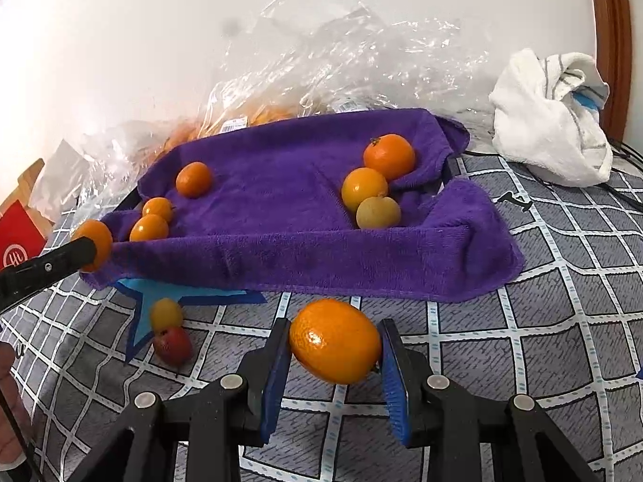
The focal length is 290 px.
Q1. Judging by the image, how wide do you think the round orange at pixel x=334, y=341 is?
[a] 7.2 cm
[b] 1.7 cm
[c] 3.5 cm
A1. c

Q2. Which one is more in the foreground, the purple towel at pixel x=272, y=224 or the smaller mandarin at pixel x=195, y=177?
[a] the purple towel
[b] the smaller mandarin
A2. a

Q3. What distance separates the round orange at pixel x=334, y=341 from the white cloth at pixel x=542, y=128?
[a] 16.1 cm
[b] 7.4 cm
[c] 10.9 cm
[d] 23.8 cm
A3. d

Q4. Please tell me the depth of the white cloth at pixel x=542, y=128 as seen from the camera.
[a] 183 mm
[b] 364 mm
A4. a

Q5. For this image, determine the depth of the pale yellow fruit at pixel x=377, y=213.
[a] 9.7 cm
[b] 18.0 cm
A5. b

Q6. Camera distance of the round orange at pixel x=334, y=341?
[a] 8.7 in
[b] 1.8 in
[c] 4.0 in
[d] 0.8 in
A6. c

